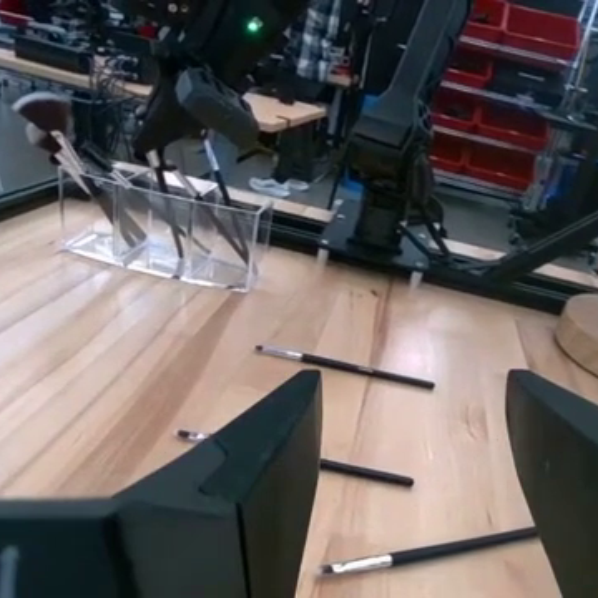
(1) Relative to the gripper, where exactly is the silver ferrule @ 369,563: left/right, above/below, ahead/behind? Reply in plain English.
Solution: Estimate: 0.4 in left, 6.0 in down and 4.2 in forward.
